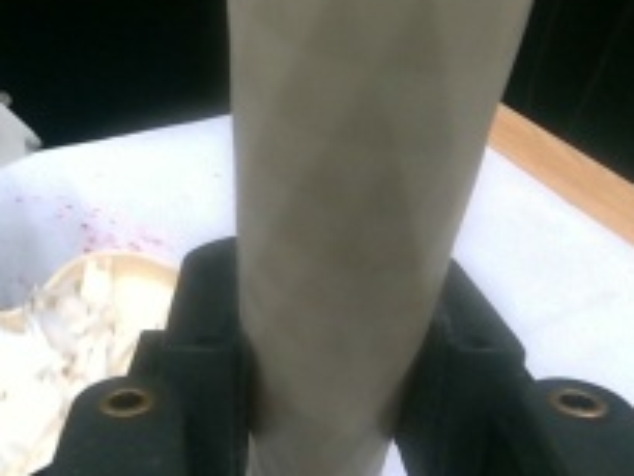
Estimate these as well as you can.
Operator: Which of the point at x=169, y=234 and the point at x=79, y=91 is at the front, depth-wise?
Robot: point at x=169, y=234
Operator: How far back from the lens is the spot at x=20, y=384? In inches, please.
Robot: 11.3
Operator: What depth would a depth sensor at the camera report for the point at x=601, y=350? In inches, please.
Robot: 14.5
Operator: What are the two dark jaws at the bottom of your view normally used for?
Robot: Gripping and holding objects
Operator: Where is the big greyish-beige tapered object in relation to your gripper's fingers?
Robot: Between the two dark fingers
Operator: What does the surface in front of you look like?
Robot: It is a flat white surface with some small pinkish-red specks on it.
